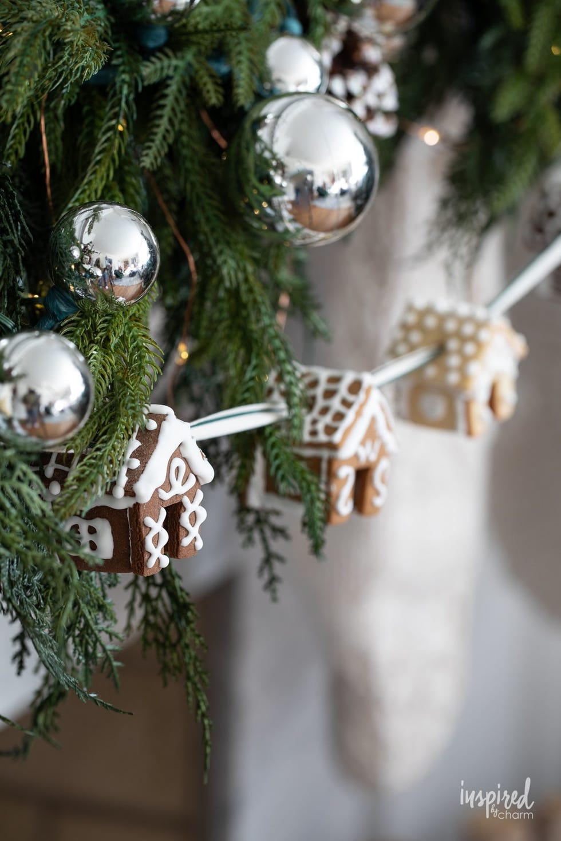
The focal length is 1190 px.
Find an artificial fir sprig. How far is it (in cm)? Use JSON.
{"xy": [114, 392], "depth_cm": 51.0}
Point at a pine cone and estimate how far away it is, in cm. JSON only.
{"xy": [362, 79], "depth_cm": 72.2}
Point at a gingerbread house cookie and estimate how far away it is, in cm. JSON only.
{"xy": [143, 499], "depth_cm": 49.1}
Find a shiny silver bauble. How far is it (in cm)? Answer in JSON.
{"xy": [304, 167], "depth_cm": 55.3}
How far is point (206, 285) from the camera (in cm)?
62.6
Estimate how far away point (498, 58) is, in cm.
88.1
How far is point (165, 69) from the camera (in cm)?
56.5
